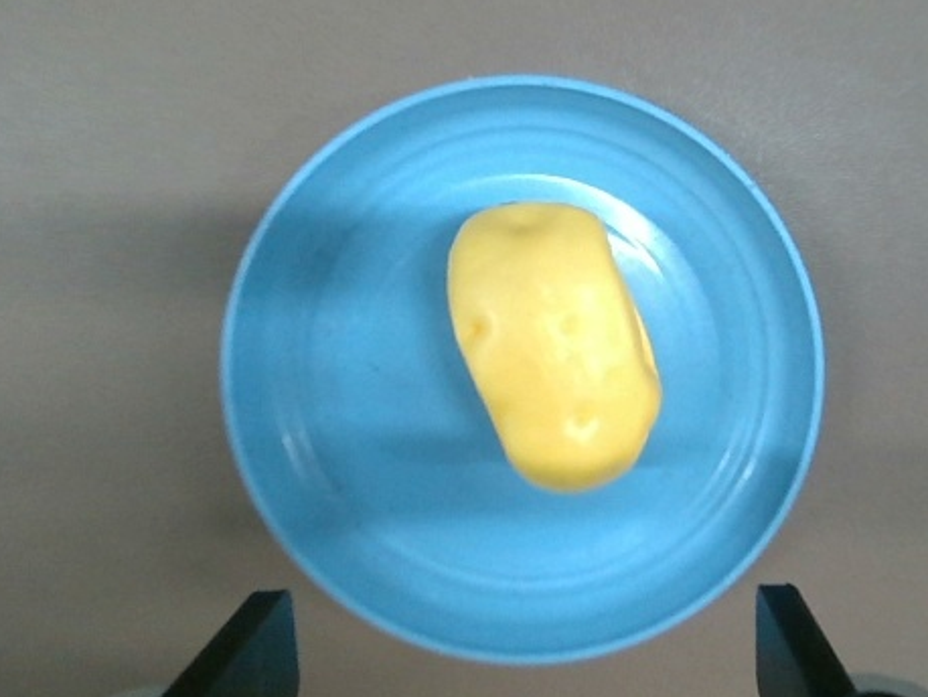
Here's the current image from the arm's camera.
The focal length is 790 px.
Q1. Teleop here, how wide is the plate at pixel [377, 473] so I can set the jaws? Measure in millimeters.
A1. 194mm

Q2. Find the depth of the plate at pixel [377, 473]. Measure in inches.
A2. 10.8in

